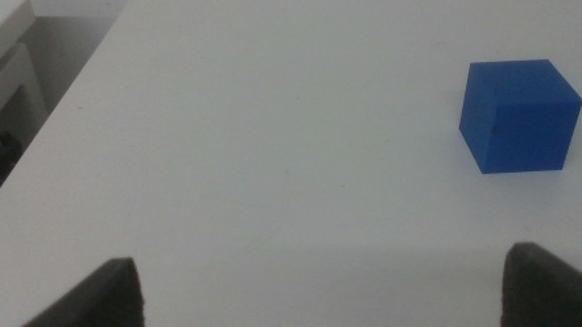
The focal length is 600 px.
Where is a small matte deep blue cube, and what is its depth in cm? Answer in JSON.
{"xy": [521, 108], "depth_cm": 33.8}
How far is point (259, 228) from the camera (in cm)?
33.0
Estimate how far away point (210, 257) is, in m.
0.313
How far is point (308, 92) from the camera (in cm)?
45.0
